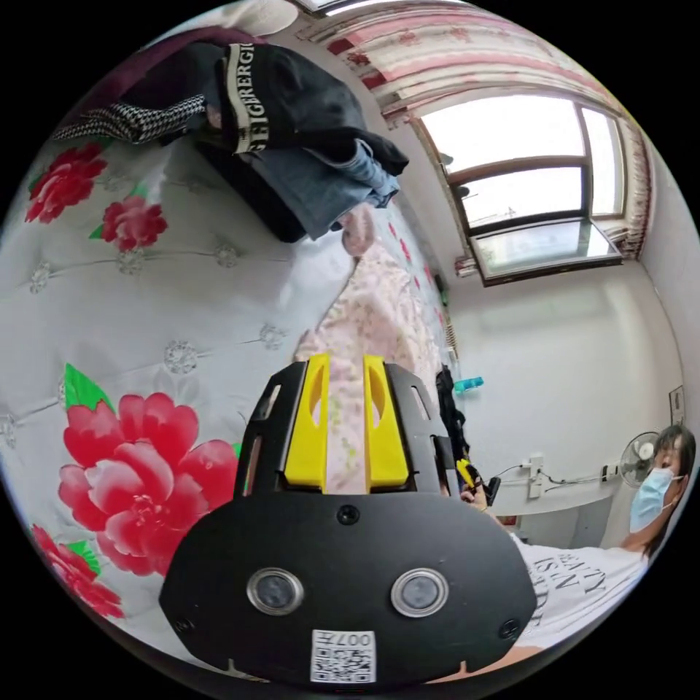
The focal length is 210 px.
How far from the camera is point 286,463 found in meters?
0.06

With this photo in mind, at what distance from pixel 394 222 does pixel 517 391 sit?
1.50 metres

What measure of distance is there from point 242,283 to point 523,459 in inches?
72.34

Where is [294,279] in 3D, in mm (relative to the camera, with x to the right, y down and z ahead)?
(-92, -118, 304)

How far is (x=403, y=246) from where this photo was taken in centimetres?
97.6

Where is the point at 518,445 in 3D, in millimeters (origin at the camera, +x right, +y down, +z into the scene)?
(1233, 675, 1132)

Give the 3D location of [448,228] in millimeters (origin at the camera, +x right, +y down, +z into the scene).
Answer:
(773, -1013, 1367)

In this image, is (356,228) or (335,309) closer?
(356,228)

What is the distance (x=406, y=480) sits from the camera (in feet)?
0.20

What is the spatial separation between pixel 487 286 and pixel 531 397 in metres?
0.95

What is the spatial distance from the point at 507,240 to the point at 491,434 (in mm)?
1683

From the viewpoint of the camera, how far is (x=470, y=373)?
158.6 centimetres

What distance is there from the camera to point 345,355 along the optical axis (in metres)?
0.38

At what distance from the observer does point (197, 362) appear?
0.553 ft

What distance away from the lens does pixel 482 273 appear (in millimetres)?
1413

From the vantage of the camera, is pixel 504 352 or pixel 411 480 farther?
pixel 504 352

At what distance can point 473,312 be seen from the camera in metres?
1.74

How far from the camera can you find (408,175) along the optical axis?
1.03 meters

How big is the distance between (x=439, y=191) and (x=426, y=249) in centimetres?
53.8

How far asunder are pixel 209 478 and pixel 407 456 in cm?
19.9

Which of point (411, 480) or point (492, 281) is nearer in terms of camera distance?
point (411, 480)

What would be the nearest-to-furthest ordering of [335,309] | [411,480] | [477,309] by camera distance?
[411,480]
[335,309]
[477,309]

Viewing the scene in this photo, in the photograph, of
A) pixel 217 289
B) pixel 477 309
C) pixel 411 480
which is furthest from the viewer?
pixel 477 309
